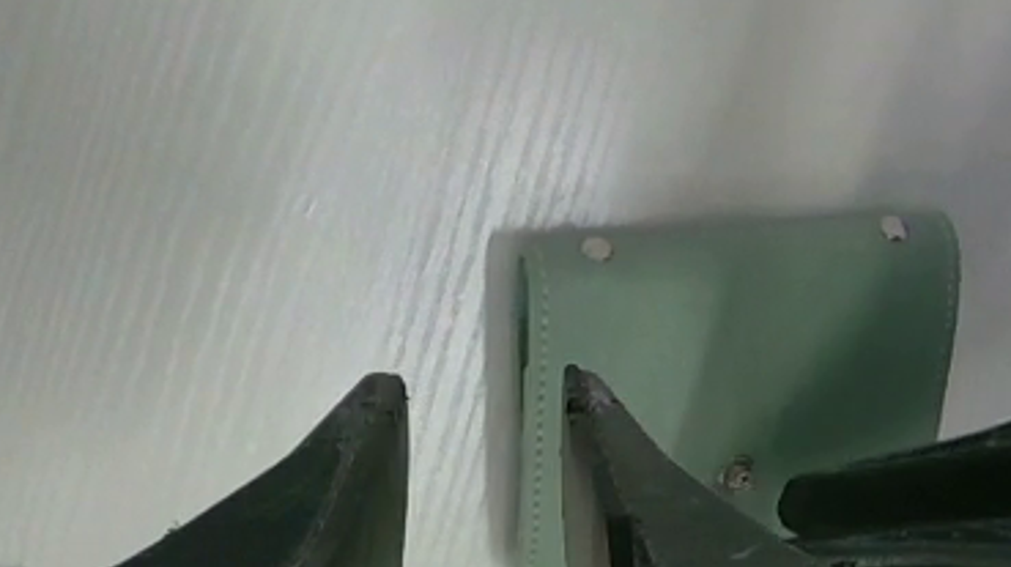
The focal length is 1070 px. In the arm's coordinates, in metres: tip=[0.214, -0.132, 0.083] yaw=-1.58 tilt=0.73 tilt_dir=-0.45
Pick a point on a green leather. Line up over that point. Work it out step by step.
Green leather: at (784, 343)
Spot straight below the gripper: (358, 286)
Offset right in the picture: about 0.090 m
Offset up in the picture: about -0.017 m
Picture right, in the arm's axes = (cos(yaw), sin(yaw)) = (cos(-1.58), sin(-1.58)) = (-0.009, -1.000)
Picture up, in the arm's axes = (-sin(yaw), cos(yaw)) = (1.000, -0.009)
Move = offset right * picture right + offset up * picture up = 0.090 * (-0.009, -1.000) + (-0.017) * (1.000, -0.009) = (-0.018, -0.090) m
New position = tip + move = (0.214, -0.132) + (-0.018, -0.090) = (0.196, -0.222) m
Distance to move = sqrt((-0.018)^2 + (-0.090)^2) = 0.092 m
Lined up already (within 0.02 m)? 0.092 >= 0.02, so no
